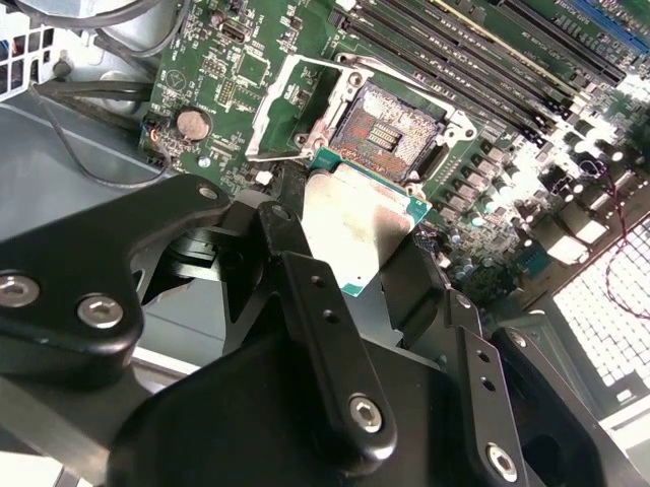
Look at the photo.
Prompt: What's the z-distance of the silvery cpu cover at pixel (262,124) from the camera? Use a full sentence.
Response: The silvery cpu cover at pixel (262,124) appears at a camera distance of 26.1cm.

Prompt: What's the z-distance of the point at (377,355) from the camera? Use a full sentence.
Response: The point at (377,355) appears at a camera distance of 8.9cm.

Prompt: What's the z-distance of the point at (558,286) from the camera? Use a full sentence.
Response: The point at (558,286) appears at a camera distance of 29.0cm.

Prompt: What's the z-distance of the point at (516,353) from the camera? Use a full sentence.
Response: The point at (516,353) appears at a camera distance of 11.0cm.

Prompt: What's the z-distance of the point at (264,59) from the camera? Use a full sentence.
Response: The point at (264,59) appears at a camera distance of 23.7cm.

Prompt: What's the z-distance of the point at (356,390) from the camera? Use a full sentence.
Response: The point at (356,390) appears at a camera distance of 6.7cm.

